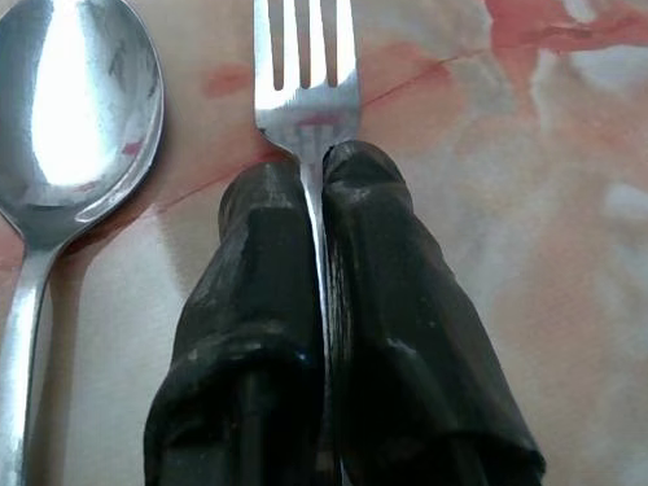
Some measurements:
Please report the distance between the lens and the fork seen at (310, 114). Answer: Approximately 12.7 cm.
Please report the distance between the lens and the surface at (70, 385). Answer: Approximately 9.0 cm.
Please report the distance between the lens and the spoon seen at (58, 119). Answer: Approximately 10.5 cm.
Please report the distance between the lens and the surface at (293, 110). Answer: Approximately 12.7 cm.
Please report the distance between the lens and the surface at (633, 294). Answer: Approximately 12.2 cm.
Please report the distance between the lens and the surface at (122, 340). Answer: Approximately 9.6 cm.
